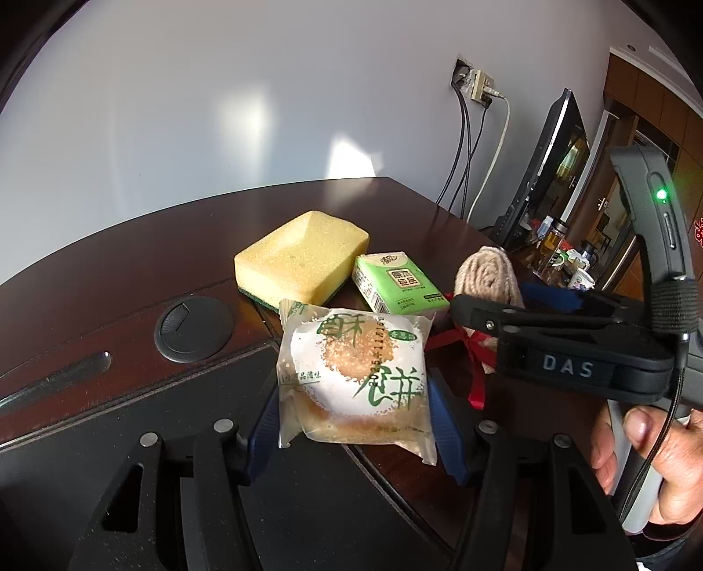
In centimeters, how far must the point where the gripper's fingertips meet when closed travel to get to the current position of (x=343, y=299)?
8.9

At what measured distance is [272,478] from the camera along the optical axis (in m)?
0.109

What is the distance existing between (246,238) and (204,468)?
23.8 cm

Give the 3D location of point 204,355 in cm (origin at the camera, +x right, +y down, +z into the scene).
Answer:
(-9.5, 3.4, 15.0)

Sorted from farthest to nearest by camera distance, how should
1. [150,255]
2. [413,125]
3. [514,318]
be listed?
[413,125] → [150,255] → [514,318]

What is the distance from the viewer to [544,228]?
2.809 feet

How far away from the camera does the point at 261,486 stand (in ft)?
0.343

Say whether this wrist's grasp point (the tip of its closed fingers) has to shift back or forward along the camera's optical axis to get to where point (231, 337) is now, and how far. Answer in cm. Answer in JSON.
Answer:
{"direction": "forward", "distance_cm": 3.5}

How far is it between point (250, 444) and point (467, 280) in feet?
0.495

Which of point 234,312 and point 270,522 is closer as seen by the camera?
point 270,522

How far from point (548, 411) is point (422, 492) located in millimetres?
130

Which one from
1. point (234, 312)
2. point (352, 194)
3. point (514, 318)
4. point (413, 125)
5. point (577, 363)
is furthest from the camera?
point (413, 125)

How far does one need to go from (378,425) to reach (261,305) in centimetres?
13.2

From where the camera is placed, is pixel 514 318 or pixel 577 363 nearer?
pixel 577 363

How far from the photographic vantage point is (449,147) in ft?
1.761

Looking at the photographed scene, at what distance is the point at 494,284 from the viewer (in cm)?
15.3

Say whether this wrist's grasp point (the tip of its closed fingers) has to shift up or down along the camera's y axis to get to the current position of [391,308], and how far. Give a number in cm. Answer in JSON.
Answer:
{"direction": "up", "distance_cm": 3.0}

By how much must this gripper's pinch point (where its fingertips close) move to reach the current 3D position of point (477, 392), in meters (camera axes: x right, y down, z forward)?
(0.075, 0.020, 0.014)

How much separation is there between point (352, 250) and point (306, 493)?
170mm

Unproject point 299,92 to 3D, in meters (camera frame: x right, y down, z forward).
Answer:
(-0.074, -0.284, 0.281)

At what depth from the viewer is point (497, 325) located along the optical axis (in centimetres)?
12.3

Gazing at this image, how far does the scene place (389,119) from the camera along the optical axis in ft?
1.306

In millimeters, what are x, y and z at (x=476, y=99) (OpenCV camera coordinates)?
(293, -480, 459)

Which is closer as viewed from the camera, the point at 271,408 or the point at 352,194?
the point at 271,408

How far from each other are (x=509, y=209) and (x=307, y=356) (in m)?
0.714

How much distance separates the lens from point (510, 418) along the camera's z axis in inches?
6.13

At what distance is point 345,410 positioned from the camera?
9.5cm
